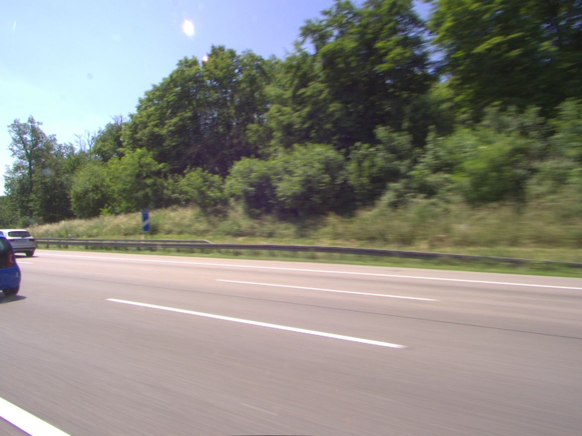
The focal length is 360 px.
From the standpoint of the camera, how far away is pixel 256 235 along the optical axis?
2392 cm

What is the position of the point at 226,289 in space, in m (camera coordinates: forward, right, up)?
(9.12, -1.67, -1.78)

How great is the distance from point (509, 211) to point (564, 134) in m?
5.83

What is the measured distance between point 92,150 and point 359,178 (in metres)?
69.8

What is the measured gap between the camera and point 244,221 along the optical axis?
82.0 ft

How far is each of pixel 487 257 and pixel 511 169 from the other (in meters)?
6.40

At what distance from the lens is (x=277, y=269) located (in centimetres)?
1439

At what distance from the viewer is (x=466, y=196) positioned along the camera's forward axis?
1960 centimetres

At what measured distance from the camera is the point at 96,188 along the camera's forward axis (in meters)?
47.1

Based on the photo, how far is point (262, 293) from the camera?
28.7 feet

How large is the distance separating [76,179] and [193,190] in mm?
30140

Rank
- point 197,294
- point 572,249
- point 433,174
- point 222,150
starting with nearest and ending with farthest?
point 197,294
point 572,249
point 433,174
point 222,150

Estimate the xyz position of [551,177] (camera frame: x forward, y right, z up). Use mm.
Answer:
(18269, 12633, 1870)

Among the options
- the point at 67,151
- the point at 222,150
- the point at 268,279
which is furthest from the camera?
the point at 67,151

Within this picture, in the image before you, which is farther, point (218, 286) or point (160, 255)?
point (160, 255)

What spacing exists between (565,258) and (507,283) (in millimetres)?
5370

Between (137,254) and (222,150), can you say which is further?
(222,150)

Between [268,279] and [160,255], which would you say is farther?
[160,255]

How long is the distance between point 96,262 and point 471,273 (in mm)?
16262

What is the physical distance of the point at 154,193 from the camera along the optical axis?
121 feet

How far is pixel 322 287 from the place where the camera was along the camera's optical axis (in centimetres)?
973

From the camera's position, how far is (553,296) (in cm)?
892

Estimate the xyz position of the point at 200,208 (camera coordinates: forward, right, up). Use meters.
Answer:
(29.49, -7.55, 0.74)
